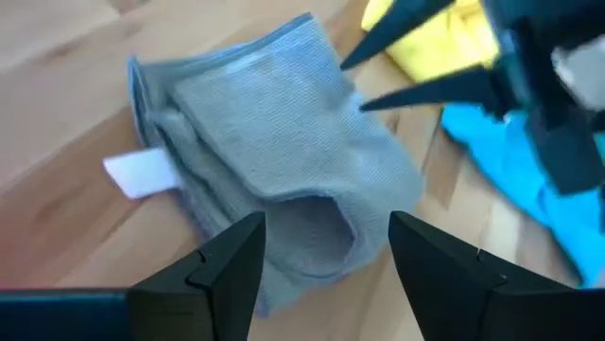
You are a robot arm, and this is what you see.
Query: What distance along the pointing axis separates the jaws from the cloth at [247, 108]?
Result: About 10.0 cm
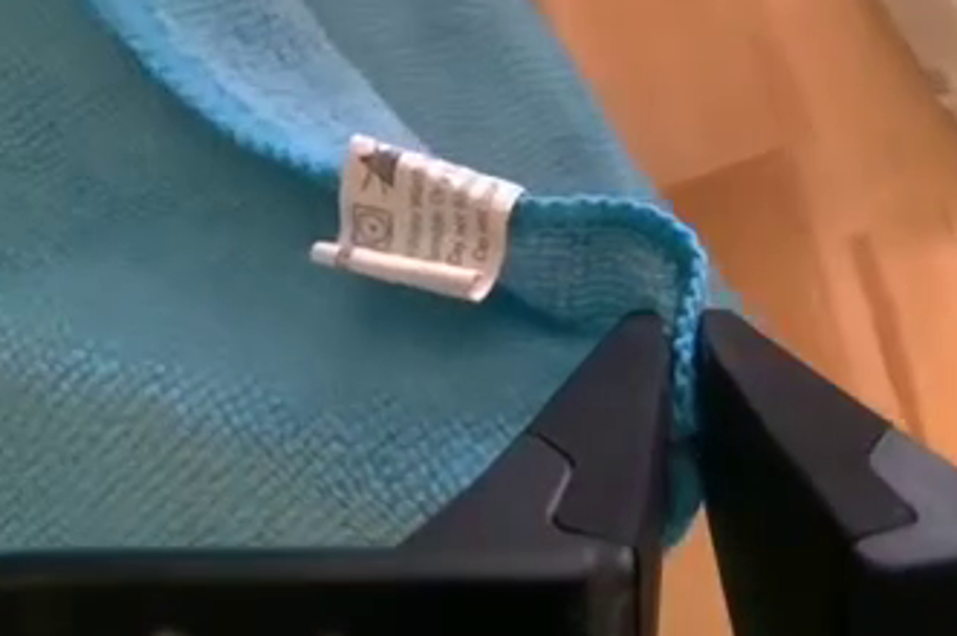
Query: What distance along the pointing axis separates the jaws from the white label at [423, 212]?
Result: About 2.3 cm
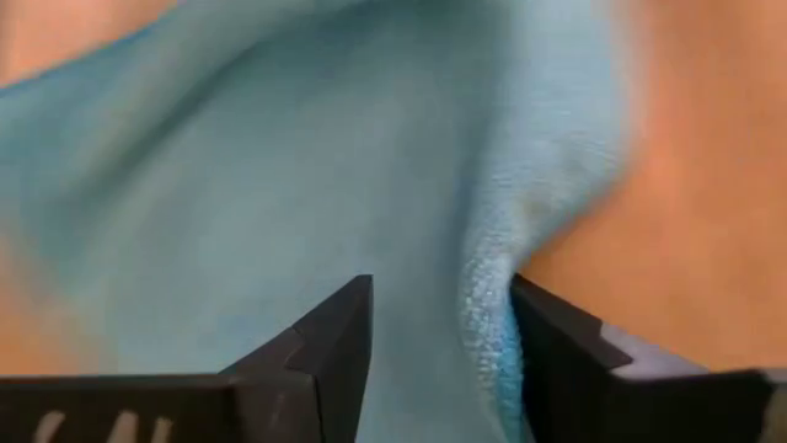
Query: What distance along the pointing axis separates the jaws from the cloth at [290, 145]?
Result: About 5.2 cm
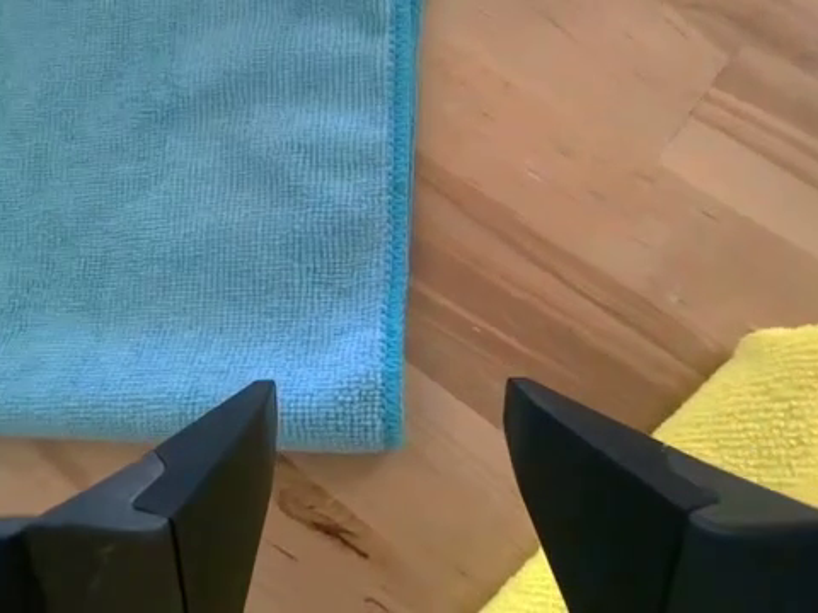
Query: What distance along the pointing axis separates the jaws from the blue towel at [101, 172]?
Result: About 9.7 cm
